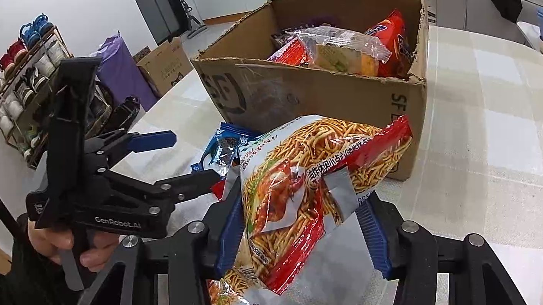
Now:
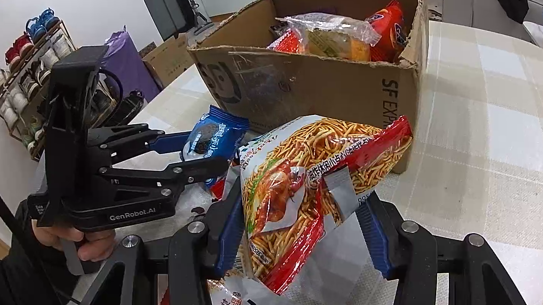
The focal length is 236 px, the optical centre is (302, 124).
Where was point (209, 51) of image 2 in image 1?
[214, 62]
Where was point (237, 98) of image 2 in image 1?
[242, 109]
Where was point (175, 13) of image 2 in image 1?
[168, 17]
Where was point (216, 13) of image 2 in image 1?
[210, 16]
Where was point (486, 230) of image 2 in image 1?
[486, 232]
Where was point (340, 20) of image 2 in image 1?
[351, 35]
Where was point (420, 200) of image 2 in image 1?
[423, 205]
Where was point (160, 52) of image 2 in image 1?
[155, 57]
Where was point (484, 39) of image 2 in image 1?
[480, 43]
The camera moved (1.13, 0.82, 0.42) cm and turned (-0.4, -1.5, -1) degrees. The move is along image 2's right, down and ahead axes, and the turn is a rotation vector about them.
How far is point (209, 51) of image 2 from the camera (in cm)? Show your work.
In image 1: (214, 62)
Lens distortion: too large to triangulate
Estimated depth ≈ 19.2 cm
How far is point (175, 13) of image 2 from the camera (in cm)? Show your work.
In image 1: (168, 17)
Lens distortion: too large to triangulate
Estimated depth ≈ 237.0 cm
